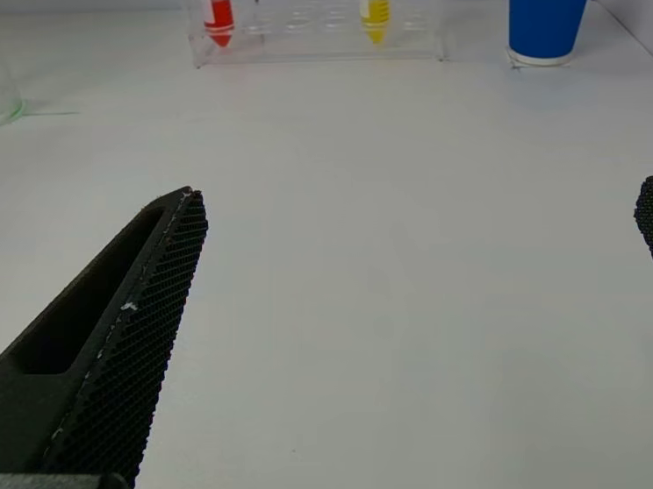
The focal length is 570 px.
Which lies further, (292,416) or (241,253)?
(241,253)

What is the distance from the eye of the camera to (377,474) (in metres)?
0.224

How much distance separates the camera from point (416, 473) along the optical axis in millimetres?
223

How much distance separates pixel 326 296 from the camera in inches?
11.86

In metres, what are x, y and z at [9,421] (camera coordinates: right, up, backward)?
(-0.039, -0.022, -0.075)

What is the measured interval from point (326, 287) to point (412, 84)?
252 mm

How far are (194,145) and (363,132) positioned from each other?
0.126 m

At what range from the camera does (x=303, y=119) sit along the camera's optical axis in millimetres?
452

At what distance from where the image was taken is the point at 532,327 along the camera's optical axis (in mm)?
273

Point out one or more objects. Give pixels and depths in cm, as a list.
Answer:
- yellow tube (376, 10): 50.9 cm
- red tube (220, 16): 53.0 cm

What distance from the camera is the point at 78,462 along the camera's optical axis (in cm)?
7.6

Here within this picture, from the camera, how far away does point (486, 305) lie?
285 millimetres

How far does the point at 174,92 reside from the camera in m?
0.506

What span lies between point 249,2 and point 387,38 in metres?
0.224

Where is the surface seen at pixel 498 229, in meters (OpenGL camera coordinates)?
(0.102, 0.009, -0.331)

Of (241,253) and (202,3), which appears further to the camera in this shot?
(202,3)

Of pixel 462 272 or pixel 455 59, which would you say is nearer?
pixel 462 272

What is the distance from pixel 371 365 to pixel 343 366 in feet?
0.042
